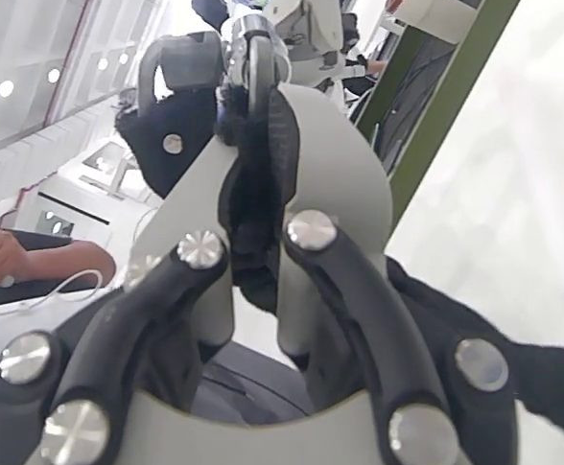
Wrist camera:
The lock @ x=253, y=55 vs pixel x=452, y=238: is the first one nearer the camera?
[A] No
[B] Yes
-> B
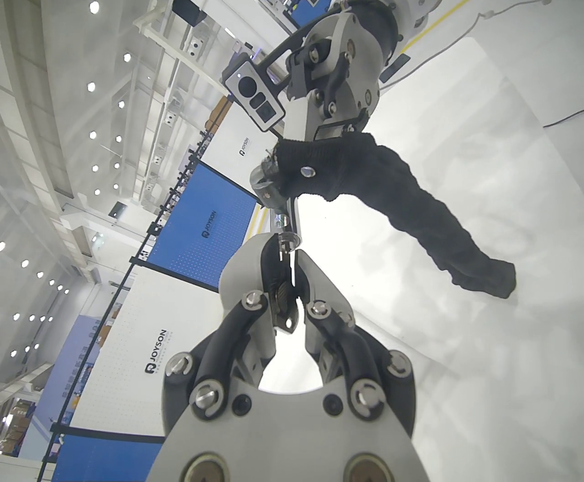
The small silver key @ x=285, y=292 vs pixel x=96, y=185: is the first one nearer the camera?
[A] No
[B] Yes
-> B
